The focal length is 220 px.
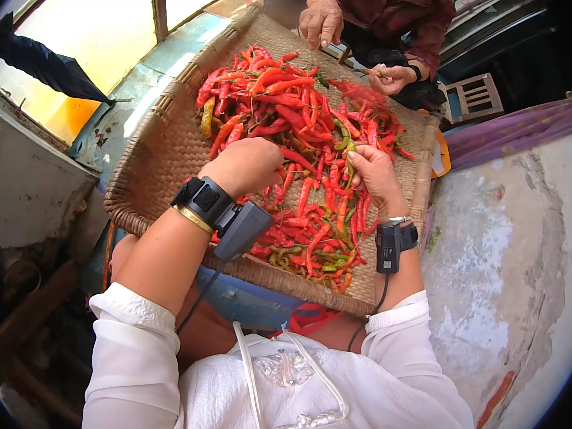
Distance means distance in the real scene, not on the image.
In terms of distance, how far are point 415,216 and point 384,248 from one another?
9.87 inches

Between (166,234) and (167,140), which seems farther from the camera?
(167,140)

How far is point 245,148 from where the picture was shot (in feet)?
0.820

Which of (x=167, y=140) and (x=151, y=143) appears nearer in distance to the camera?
(x=151, y=143)

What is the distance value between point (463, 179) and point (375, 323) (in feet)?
2.591

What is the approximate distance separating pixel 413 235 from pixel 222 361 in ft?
1.049

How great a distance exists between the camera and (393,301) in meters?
0.292

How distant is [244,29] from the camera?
1.221 feet

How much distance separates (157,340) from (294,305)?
63.7 cm

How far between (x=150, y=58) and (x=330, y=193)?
90.4cm

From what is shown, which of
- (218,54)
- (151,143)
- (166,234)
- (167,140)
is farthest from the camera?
(218,54)

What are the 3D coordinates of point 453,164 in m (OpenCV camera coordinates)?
(0.713, -0.203, 0.713)

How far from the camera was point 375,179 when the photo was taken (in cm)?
30.5

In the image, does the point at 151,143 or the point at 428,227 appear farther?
the point at 428,227

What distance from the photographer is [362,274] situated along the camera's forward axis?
0.457m

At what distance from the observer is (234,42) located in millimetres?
364

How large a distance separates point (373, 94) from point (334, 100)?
0.382ft

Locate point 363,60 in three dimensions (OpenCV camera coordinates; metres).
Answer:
(0.285, -0.542, 0.608)

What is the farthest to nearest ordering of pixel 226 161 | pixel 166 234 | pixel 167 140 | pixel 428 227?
pixel 428 227, pixel 167 140, pixel 226 161, pixel 166 234

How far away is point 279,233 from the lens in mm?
399

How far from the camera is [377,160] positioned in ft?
1.030

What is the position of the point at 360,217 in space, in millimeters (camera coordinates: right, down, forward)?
(170, 8, 482)

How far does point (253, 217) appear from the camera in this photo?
0.217 m
